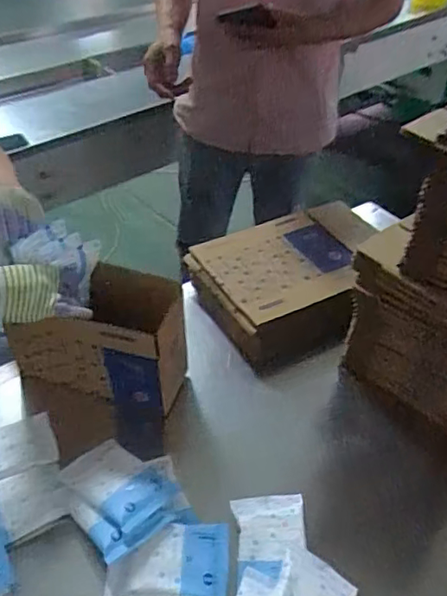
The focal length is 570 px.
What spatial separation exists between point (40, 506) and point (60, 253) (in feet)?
1.041

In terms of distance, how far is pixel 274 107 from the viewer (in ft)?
4.370

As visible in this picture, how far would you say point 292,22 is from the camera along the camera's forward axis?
1002 mm

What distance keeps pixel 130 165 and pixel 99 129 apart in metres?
0.119

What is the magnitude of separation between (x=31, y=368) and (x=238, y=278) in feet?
1.136

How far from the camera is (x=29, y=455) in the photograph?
72.2 centimetres

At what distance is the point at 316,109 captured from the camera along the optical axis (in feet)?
4.343

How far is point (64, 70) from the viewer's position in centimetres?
140.0

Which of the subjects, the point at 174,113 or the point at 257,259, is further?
the point at 174,113

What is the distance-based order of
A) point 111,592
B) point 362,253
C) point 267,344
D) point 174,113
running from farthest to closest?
point 174,113
point 267,344
point 362,253
point 111,592

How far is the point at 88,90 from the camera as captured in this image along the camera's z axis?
1.348 m

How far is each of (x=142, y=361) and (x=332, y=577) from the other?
0.341 metres

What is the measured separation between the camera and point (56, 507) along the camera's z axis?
26.64 inches

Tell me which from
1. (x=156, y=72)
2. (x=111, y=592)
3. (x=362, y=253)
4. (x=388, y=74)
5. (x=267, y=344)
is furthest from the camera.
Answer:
(x=388, y=74)

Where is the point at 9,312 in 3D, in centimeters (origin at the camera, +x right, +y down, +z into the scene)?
(-25.4, 1.8, 67.2)

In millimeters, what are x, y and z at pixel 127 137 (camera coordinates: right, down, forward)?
(-225, -375, 1351)

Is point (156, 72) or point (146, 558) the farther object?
point (156, 72)

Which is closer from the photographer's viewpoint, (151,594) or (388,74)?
(151,594)

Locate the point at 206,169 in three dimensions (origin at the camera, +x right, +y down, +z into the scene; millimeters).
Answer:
(-48, -356, 1603)

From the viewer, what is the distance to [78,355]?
760 mm

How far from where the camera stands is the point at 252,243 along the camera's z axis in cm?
98.0

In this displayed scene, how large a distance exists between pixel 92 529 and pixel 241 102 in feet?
3.281

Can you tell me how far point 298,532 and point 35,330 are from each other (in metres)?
0.412
